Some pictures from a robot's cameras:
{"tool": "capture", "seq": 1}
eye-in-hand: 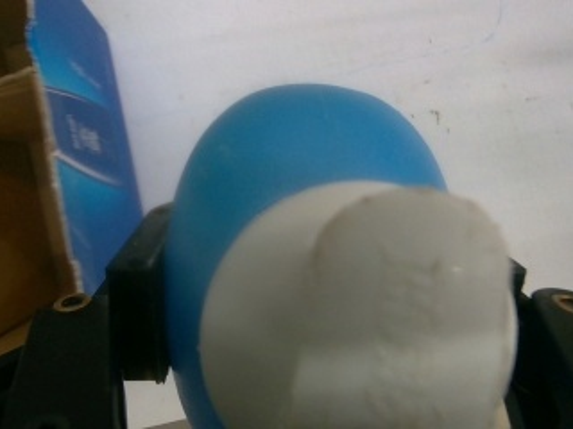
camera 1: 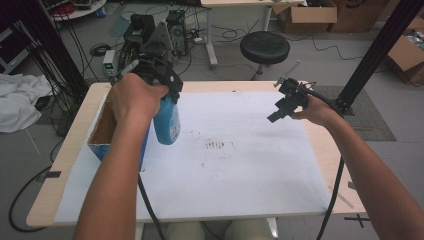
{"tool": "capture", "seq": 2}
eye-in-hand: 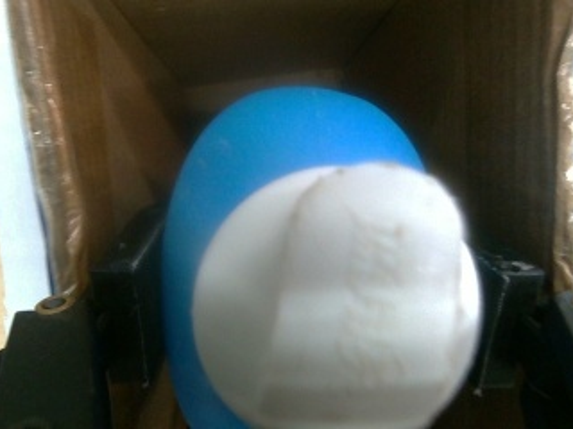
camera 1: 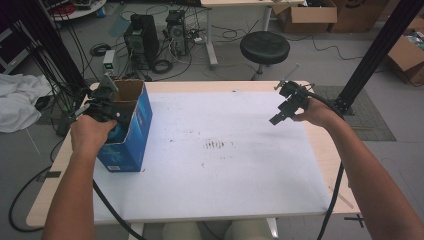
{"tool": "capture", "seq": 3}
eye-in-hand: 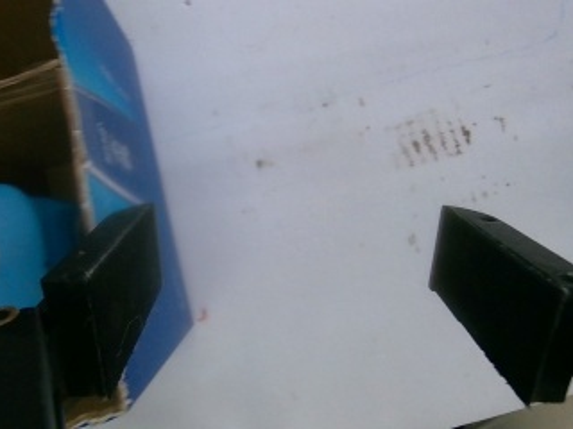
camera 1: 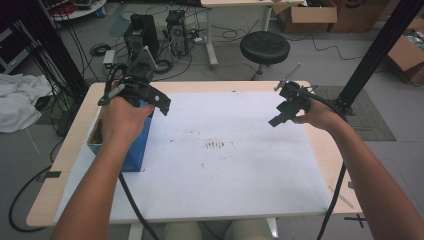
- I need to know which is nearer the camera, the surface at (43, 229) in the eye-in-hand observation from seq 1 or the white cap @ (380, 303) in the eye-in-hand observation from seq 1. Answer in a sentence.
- The closer one is the white cap @ (380, 303) in the eye-in-hand observation from seq 1.
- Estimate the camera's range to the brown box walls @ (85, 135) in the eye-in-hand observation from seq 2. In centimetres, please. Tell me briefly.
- Somewhere near 8.0 cm.
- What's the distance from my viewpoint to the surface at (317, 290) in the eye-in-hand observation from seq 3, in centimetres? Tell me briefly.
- Roughly 32.9 cm.
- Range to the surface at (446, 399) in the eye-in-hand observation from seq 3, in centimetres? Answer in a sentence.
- The camera is 33.5 cm from the surface at (446, 399) in the eye-in-hand observation from seq 3.
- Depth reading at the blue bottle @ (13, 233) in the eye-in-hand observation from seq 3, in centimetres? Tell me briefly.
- Depth: 15.1 cm.
